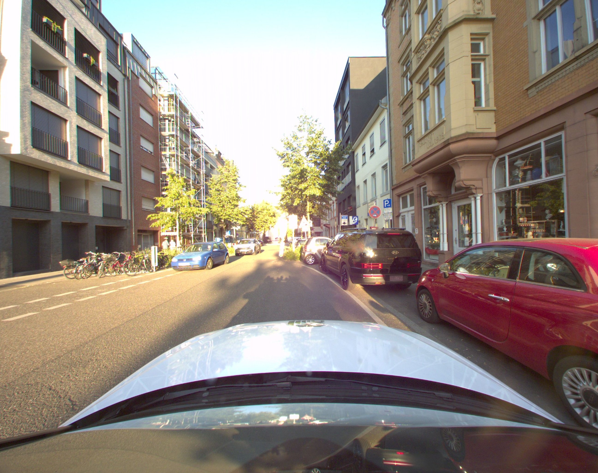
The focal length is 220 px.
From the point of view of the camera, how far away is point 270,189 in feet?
59.8

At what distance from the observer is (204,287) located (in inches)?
278

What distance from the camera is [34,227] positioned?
12.2m

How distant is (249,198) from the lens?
2616 cm

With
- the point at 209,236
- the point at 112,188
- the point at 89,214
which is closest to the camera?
the point at 89,214

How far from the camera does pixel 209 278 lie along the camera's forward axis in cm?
857

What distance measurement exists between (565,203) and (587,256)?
5.20 m

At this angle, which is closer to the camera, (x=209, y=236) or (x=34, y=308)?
(x=34, y=308)

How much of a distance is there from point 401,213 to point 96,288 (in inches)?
592

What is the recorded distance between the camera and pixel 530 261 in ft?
7.91

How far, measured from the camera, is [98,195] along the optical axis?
51.3ft

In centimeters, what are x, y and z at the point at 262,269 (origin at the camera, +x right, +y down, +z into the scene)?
(-192, 162, 1059)

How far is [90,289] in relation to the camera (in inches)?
302

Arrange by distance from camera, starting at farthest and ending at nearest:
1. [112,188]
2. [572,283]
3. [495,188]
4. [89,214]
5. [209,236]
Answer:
[209,236], [112,188], [89,214], [495,188], [572,283]

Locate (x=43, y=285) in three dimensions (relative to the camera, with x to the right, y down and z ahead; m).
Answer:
(-10.60, 2.01, 9.12)

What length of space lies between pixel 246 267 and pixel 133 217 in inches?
548

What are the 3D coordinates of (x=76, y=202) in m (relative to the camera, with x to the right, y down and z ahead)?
(-15.11, -2.14, 14.94)

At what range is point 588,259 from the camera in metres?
1.93

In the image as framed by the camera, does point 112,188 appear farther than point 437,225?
Yes

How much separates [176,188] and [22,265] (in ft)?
28.0

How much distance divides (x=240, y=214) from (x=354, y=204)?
12.7 m

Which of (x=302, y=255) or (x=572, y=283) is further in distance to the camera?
(x=302, y=255)

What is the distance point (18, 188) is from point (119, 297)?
36.6 ft
